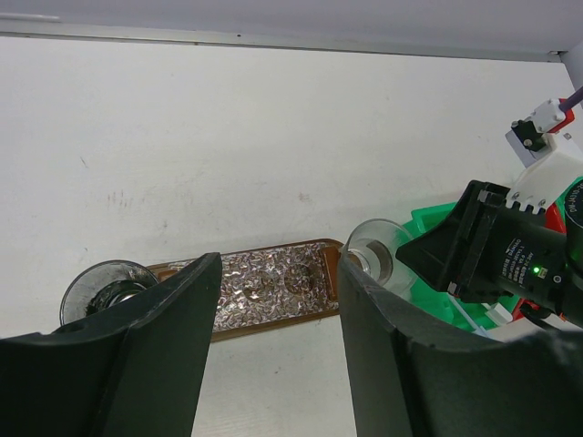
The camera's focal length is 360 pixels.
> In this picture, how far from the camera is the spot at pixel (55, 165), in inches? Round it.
18 in
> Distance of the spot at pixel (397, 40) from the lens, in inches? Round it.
25 in
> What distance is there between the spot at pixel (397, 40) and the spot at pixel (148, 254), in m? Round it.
0.55 m
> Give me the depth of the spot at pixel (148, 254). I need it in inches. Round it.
18 in
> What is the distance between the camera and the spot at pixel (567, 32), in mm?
704 mm
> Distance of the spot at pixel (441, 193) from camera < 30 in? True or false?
true
